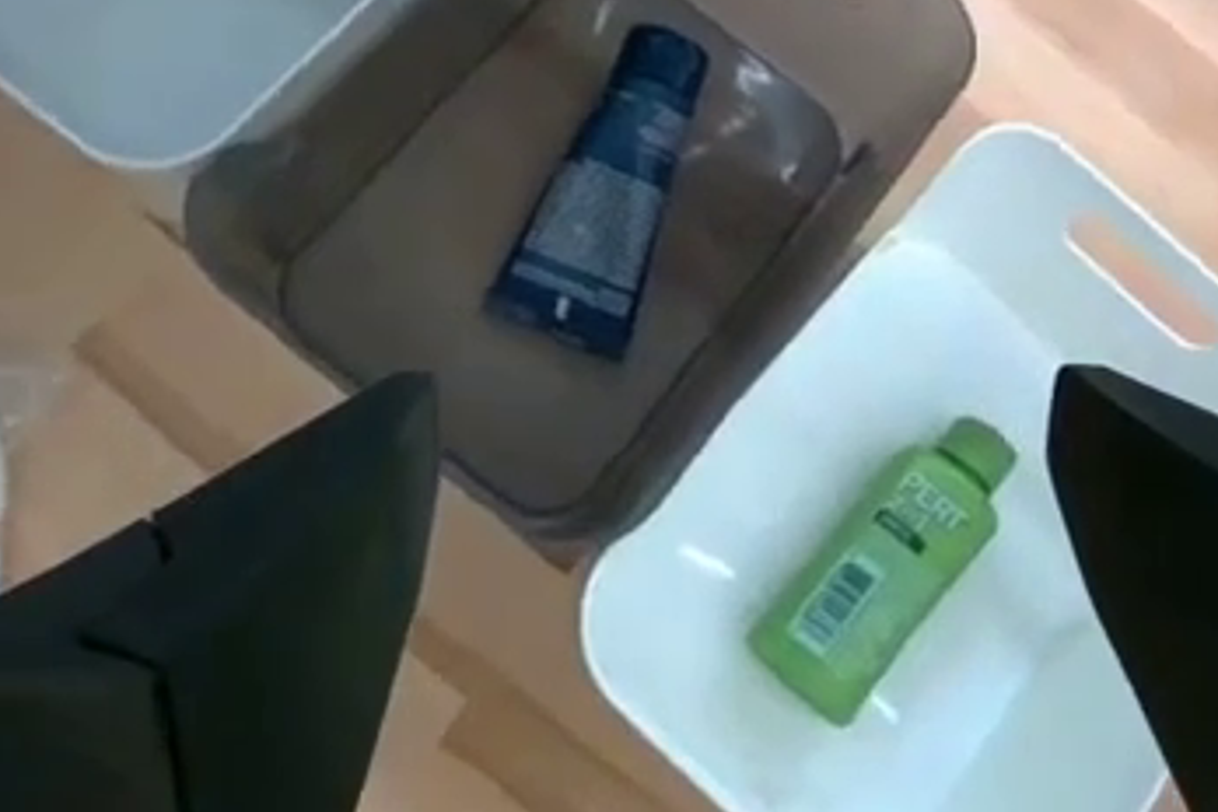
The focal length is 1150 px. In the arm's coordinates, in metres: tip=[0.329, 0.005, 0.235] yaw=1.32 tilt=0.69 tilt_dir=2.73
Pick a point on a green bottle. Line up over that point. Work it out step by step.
Green bottle: at (827, 635)
Spot straight below the gripper: (613, 545)
Error right in the image ≈ 0.066 m
Error up in the image ≈ -0.020 m
Image right, in the arm's axes = (cos(yaw), sin(yaw)) = (cos(1.32), sin(1.32)) = (0.248, 0.969)
Image up, in the arm's axes = (-sin(yaw), cos(yaw)) = (-0.969, 0.248)
Move = error right × image right + error up × image up = 0.066 × (0.248, 0.969) + (-0.020) × (-0.969, 0.248) = (0.036, 0.059) m
Target = tip + move = (0.329, 0.005) + (0.036, 0.059) = (0.365, 0.064) m
Distance to move = √(0.036² + 0.059²) = 0.069 m
Lined up already (within 0.02 m)? 0.069 ≥ 0.02, so no
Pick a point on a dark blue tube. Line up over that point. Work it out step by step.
Dark blue tube: at (572, 278)
Spot straight below the gripper: (613, 545)
Error right in the image ≈ -0.007 m
Error up in the image ≈ 0.085 m
Image right, in the arm's axes = (cos(yaw), sin(yaw)) = (cos(1.32), sin(1.32)) = (0.248, 0.969)
Image up, in the arm's axes = (-sin(yaw), cos(yaw)) = (-0.969, 0.248)
Move = error right × image right + error up × image up = -0.007 × (0.248, 0.969) + 0.085 × (-0.969, 0.248) = (-0.084, 0.014) m
Target = tip + move = (0.329, 0.005) + (-0.084, 0.014) = (0.245, 0.019) m
Distance to move = √((-0.084)² + 0.014²) = 0.085 m
Lined up already (within 0.02 m)? 0.085 ≥ 0.02, so no
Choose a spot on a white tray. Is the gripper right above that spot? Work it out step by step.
White tray: at (992, 771)
Spot straight below the gripper: (613, 545)
Error right in the image ≈ 0.119 m
Error up in the image ≈ -0.059 m
Image right, in the arm's axes = (cos(yaw), sin(yaw)) = (cos(1.32), sin(1.32)) = (0.248, 0.969)
Image up, in the arm's axes = (-sin(yaw), cos(yaw)) = (-0.969, 0.248)
Move = error right × image right + error up × image up = 0.119 × (0.248, 0.969) + (-0.059) × (-0.969, 0.248) = (0.087, 0.101) m
Target = tip + move = (0.329, 0.005) + (0.087, 0.101) = (0.416, 0.106) m
Distance to move = √(0.087² + 0.101²) = 0.133 m
Lined up (within 0.02 m)? 0.133 ≥ 0.02, so no
